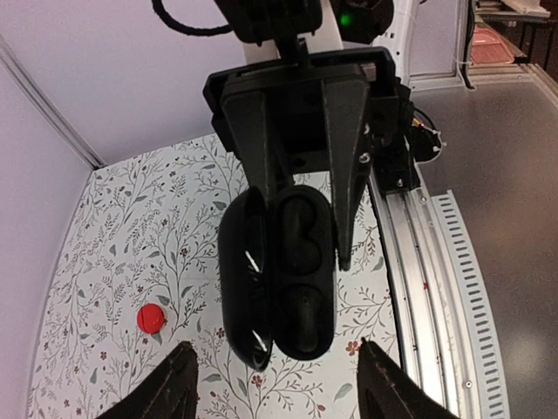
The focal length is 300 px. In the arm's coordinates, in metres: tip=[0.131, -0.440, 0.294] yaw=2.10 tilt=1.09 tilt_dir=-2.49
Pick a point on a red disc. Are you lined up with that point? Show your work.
Red disc: pixel (150, 314)
Spot straight below the gripper: (280, 357)
Gap right in the image ≈ -0.273 m
Gap up in the image ≈ 0.097 m
Image right, in the arm's axes = (cos(yaw), sin(yaw)) = (cos(2.10), sin(2.10)) = (-0.505, 0.863)
Image up, in the arm's axes = (-sin(yaw), cos(yaw)) = (-0.863, -0.505)
Move = gap right × image right + gap up × image up = -0.273 × (-0.505, 0.863) + 0.097 × (-0.863, -0.505) = (0.054, -0.285) m
New position = tip + move = (0.131, -0.440) + (0.054, -0.285) = (0.185, -0.725) m
Length of the move = √(0.054² + (-0.285)²) = 0.290 m
Lined up (within 0.02 m)? 0.290 ≥ 0.02, so no
